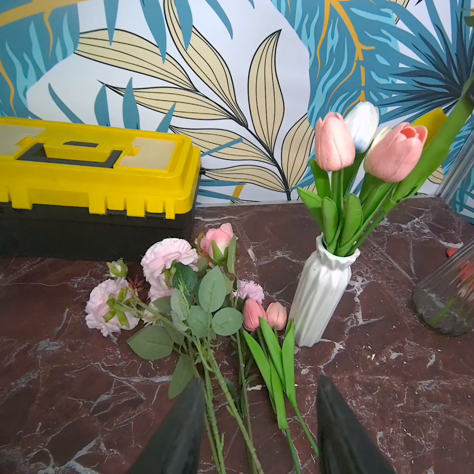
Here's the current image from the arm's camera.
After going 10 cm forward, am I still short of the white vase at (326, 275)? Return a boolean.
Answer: True
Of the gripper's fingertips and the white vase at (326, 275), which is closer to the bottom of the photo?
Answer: The gripper's fingertips
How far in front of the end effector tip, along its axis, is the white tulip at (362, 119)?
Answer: 196 mm
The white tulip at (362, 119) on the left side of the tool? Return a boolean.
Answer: False
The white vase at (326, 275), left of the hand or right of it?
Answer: Right
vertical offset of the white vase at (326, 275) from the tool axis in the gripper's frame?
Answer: 100 mm down
